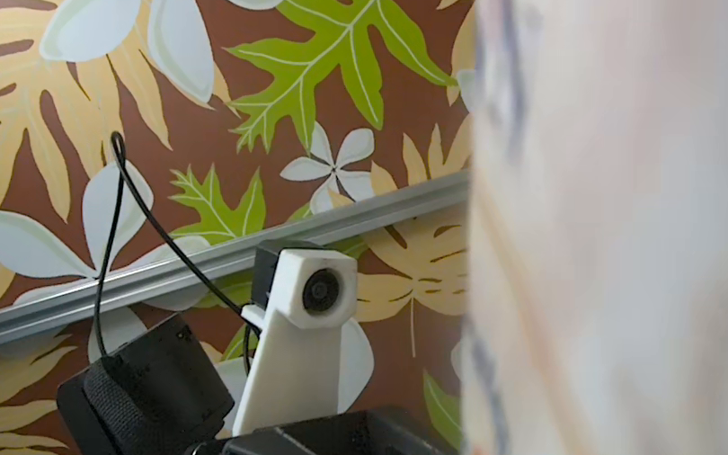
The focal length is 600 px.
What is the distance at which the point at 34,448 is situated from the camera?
700 millimetres

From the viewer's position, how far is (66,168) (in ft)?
2.191

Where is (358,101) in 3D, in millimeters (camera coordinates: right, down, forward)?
(-1, -127, 657)

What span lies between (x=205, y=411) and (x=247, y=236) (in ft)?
1.093

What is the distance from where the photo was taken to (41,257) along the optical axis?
2.224ft

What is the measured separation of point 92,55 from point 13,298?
244 mm

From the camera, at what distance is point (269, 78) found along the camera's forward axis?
0.656 m

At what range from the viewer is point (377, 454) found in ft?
0.940

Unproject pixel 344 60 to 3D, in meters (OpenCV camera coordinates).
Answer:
(-0.015, -0.166, 0.653)

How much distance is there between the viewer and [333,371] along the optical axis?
12.02 inches

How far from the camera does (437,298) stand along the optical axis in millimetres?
683

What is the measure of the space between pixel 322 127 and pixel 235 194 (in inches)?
4.46

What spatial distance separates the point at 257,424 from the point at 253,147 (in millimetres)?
418

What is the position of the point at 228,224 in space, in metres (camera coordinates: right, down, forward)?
(-0.136, -0.004, 0.672)

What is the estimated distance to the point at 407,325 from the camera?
687 mm

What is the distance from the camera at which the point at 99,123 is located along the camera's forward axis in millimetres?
663

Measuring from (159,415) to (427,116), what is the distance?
422mm
